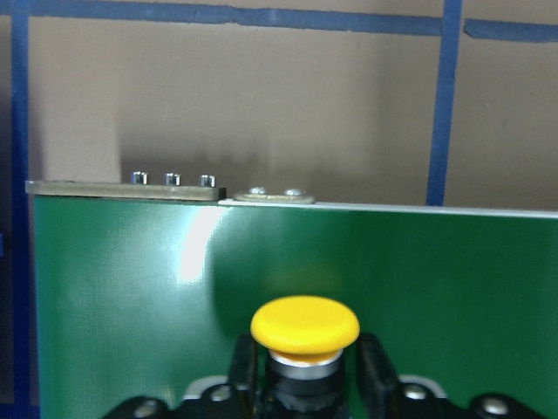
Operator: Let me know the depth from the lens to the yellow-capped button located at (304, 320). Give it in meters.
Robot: 0.149 m.
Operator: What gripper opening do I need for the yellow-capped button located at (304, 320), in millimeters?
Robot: About 39 mm.
